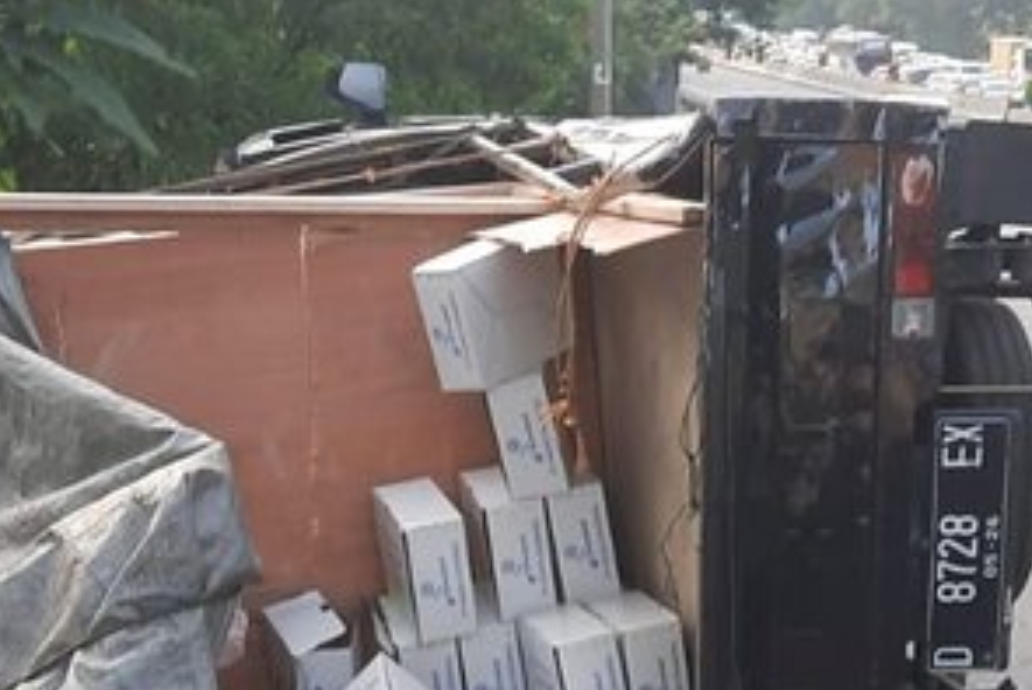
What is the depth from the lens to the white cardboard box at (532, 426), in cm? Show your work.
Opposite edges: (513, 379), (543, 498)
Physical size parallel to the image plane ≈ 28.0 cm
Size in pixels = √((543 - 513)² + (498 - 379)²) = 123 px
Focal length ≈ 2140 px
Distance = focal length × physical size / size in pixels = 2140 × 28.0 / 123 = 487.2 cm
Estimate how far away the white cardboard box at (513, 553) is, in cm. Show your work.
Opposite edges: (493, 466), (527, 615)
Physical size parallel to the image plane ≈ 34.7 cm
Size in pixels = √((527 - 493)² + (615 - 466)²) = 153 px
Distance = focal length × physical size / size in pixels = 2140 × 34.7 / 153 = 485.3 cm
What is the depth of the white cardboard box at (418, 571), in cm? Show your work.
Opposite edges: (413, 479), (443, 641)
Physical size parallel to the image plane ≈ 36.8 cm
Size in pixels = √((443 - 413)² + (641 - 479)²) = 165 px
Distance = focal length × physical size / size in pixels = 2140 × 36.8 / 165 = 477.3 cm
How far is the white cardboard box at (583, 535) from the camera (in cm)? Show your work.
Opposite edges: (573, 485), (592, 603)
Physical size parallel to the image plane ≈ 27.5 cm
Size in pixels = √((592 - 573)² + (603 - 485)²) = 120 px
Distance = focal length × physical size / size in pixels = 2140 × 27.5 / 120 = 490.4 cm
